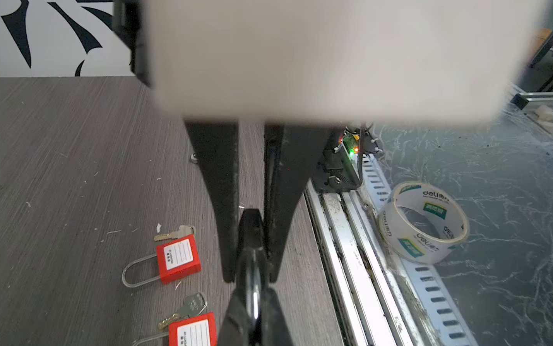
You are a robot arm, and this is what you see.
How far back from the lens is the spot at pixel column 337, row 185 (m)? roughly 0.408 metres
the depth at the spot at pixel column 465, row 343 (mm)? roughly 301 millimetres
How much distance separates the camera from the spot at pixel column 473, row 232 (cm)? roughly 38.9 centimetres
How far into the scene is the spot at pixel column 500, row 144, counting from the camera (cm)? roughly 51.9 centimetres
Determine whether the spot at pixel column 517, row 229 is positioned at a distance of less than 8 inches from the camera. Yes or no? no
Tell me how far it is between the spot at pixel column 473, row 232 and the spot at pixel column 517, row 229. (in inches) roughly 2.6 inches
